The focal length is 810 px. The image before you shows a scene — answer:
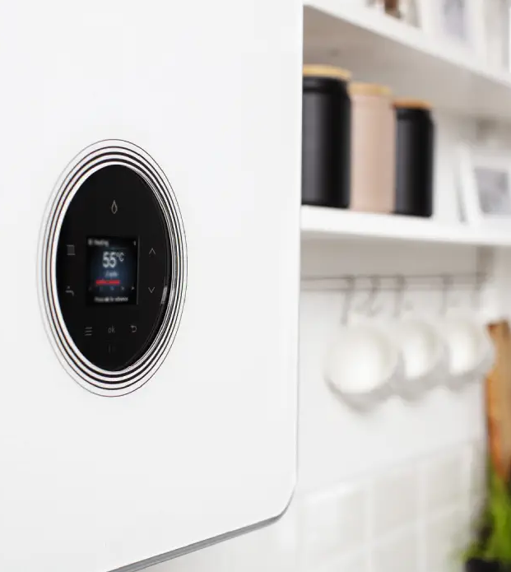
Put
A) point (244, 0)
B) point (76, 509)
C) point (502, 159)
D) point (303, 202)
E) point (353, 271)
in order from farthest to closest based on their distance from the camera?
point (502, 159) → point (353, 271) → point (303, 202) → point (244, 0) → point (76, 509)

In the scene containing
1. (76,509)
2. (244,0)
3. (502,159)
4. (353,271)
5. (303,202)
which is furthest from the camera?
(502,159)

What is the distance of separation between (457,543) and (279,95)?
4.05 feet

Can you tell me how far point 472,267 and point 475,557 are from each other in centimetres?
57

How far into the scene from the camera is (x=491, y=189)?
1.57 meters

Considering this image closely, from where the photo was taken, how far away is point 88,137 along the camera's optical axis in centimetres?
50

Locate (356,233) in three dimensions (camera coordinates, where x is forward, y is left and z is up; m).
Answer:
(1.00, -0.13, 0.07)

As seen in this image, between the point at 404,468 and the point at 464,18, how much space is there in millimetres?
802

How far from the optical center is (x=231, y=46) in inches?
23.9

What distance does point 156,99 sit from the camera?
1.77 feet

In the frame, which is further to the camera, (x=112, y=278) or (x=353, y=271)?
(x=353, y=271)

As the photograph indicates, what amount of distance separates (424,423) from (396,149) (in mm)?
572

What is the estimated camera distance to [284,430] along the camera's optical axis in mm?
670

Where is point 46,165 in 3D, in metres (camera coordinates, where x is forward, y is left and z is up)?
(0.47, 0.12, 0.07)

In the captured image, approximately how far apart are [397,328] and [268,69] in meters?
0.85

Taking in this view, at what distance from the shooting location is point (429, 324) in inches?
57.6

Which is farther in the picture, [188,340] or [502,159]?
[502,159]

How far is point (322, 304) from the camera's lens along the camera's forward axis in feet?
4.28

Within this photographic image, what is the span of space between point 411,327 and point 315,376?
26 cm

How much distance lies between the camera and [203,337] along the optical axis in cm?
59

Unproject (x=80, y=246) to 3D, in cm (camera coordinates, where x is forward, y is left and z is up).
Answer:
(50, 11, 2)

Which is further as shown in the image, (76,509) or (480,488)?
(480,488)

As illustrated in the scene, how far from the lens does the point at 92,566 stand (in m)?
0.51
